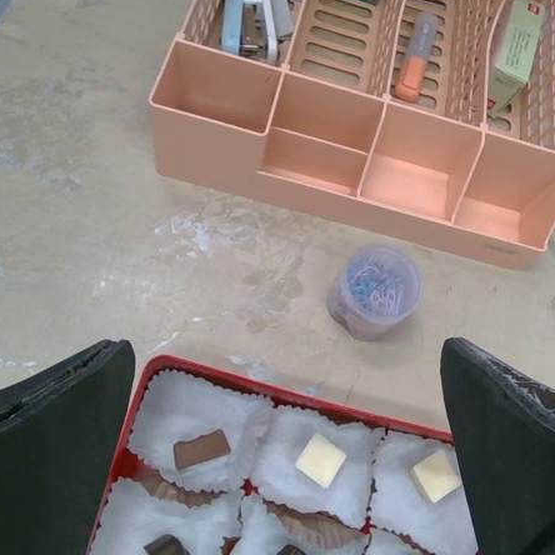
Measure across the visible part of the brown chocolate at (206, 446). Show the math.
True span ≈ 3.4 cm
Edge pixels: (174, 458), (226, 440)
Span in the image = sqrt((226 - 174)^2 + (458 - 440)^2) = 55 px
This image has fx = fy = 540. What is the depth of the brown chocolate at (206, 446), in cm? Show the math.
Distance from the camera = focal length * true span / span in the image = 540 * 3.4 / 55 = 33.4 cm
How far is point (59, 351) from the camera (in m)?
0.371
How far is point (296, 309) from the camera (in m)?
0.418
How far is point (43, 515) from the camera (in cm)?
9.8
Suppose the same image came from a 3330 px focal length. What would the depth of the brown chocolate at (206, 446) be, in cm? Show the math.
Distance from the camera = focal length * true span / span in the image = 3330 * 3.4 / 55 = 205.9 cm
